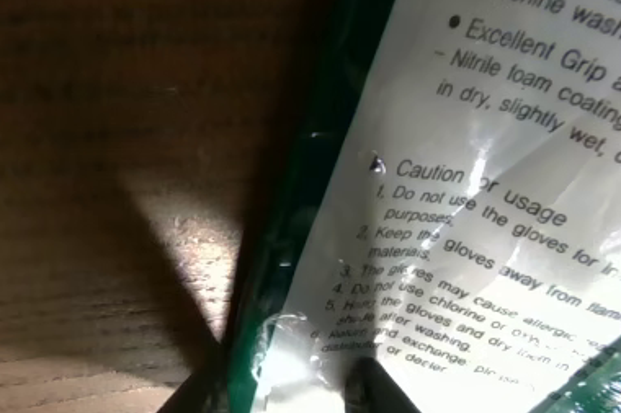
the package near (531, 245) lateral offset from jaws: 38 mm right
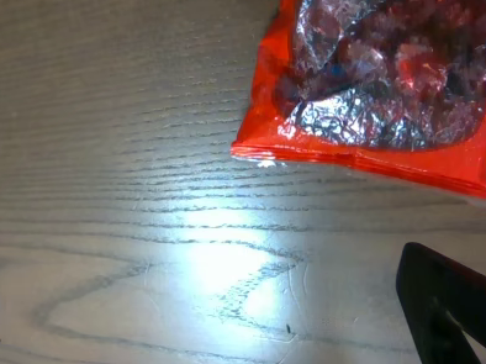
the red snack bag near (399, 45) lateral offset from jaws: 80 mm right
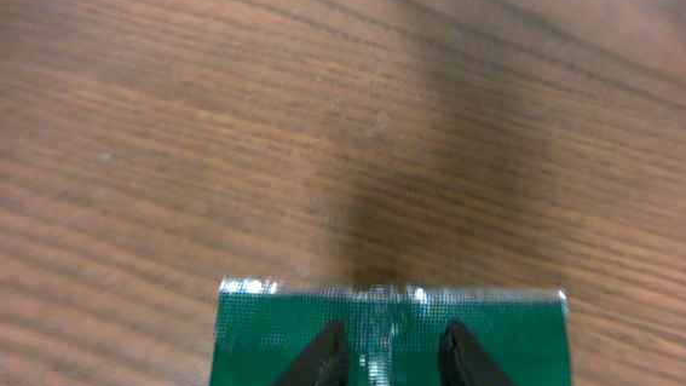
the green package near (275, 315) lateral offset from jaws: 45 mm left
